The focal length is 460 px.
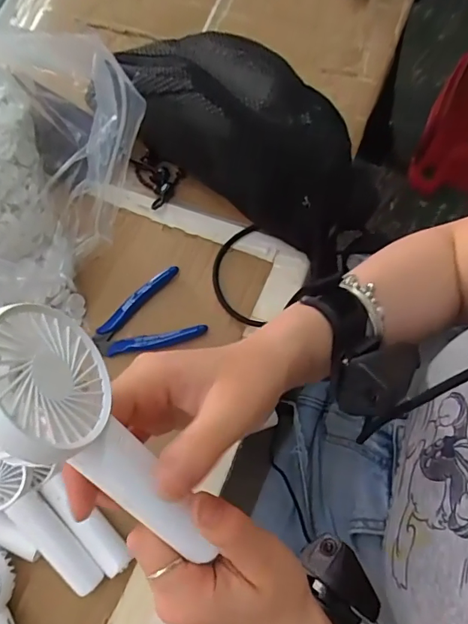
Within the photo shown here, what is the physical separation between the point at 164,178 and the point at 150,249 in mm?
71

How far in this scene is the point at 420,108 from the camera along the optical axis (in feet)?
4.333

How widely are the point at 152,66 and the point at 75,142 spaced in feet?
0.314

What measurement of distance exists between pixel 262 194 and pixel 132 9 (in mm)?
314

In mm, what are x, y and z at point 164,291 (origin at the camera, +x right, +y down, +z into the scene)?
(-64, -16, 424)

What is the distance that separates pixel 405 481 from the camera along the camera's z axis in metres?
0.274

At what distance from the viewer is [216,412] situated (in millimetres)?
193

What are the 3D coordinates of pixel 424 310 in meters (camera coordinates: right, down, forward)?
(0.134, 0.001, 0.336)

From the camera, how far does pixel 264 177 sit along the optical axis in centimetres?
40.5

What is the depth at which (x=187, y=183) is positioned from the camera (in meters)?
0.460

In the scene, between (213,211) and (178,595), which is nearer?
(178,595)

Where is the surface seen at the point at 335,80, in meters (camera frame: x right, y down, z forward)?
(0.101, -0.229, 0.498)

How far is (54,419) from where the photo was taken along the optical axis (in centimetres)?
15.8

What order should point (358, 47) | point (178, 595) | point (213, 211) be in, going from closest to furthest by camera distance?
point (178, 595) → point (213, 211) → point (358, 47)

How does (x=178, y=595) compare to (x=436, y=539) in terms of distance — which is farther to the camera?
(x=436, y=539)

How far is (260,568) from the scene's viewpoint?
8.27 inches

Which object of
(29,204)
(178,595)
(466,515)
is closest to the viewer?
(178,595)

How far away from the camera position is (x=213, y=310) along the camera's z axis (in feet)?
1.350

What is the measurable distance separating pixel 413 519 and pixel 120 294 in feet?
1.002

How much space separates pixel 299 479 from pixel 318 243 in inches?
9.67

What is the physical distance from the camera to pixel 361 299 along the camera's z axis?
1.008ft

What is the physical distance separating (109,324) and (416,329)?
0.252m
